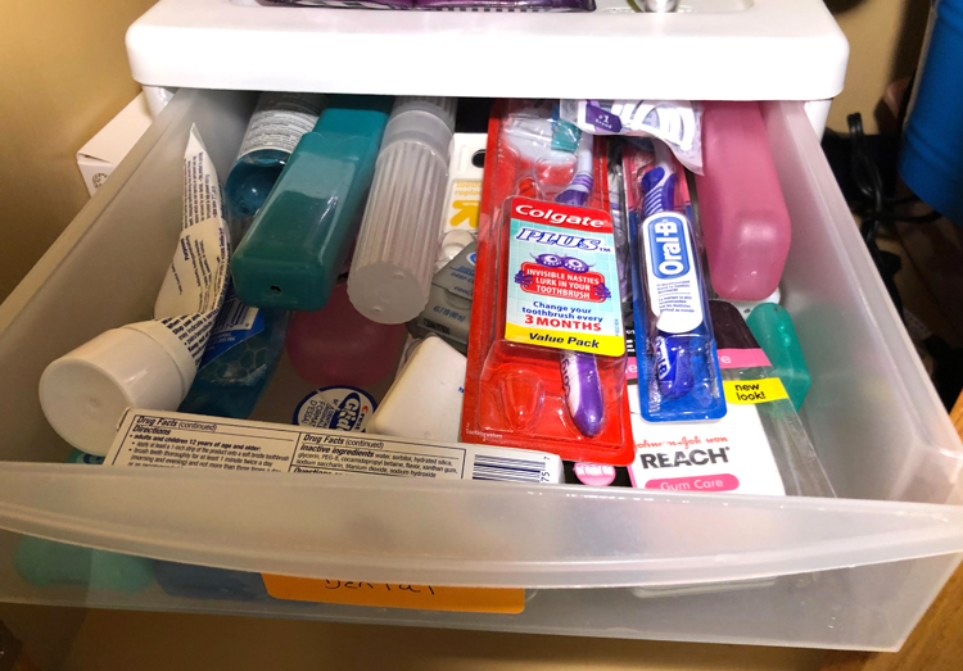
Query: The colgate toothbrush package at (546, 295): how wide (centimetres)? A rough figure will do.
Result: About 7 centimetres
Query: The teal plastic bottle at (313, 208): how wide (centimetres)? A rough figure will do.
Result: About 5 centimetres
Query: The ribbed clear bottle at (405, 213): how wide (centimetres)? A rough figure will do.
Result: About 4 centimetres
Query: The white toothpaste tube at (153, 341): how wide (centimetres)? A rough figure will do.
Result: About 4 centimetres
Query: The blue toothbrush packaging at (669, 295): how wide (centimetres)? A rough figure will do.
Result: About 4 centimetres
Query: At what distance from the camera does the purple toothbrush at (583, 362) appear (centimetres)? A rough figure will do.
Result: About 46 centimetres
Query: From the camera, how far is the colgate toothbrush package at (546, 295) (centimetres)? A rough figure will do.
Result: About 46 centimetres
